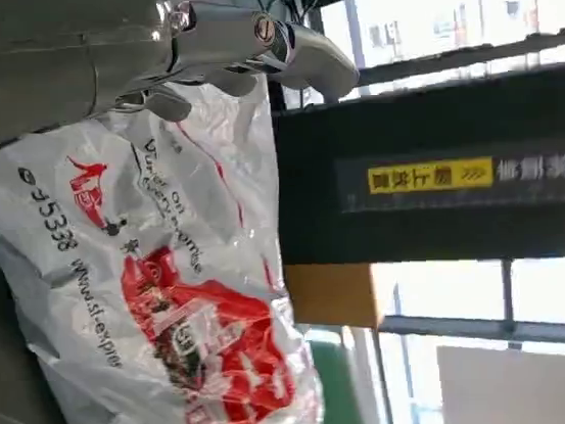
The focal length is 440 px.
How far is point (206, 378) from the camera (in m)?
0.198
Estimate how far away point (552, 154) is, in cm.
27.3
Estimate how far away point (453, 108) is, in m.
0.292
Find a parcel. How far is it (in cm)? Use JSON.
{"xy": [161, 293], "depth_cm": 18.0}
